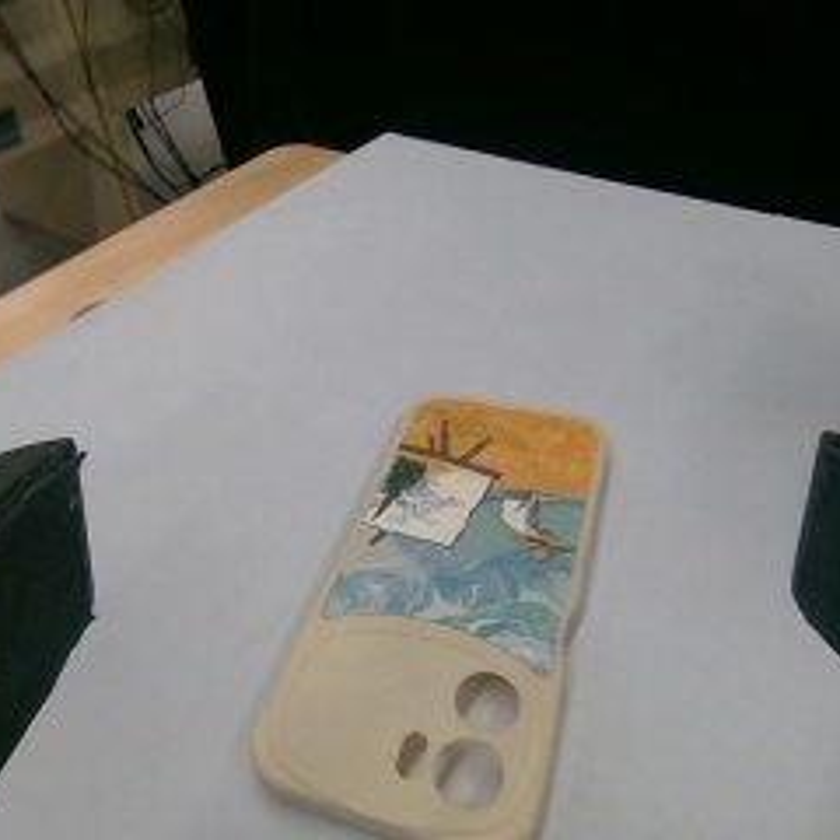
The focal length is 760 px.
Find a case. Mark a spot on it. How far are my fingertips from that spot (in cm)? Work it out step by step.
Where the fingertips would meet: at (427, 469), depth ~ 11.4 cm
Case: at (460, 593), depth ~ 24.1 cm
Ahead = object depth - fingertip depth = 24.1 - 11.4 = 12.7 cm
Right of the fingertips ~ 2.1 cm
Down from the fingertips ~ 4.7 cm
Total distance = sqrt(ahead**2 + right**2 + down**2) = sqrt(12.7**2 + 2.1**2 + 4.7**2) = 13.7 cm
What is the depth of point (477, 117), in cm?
123.7
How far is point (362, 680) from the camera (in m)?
0.221
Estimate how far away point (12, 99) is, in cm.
137.7
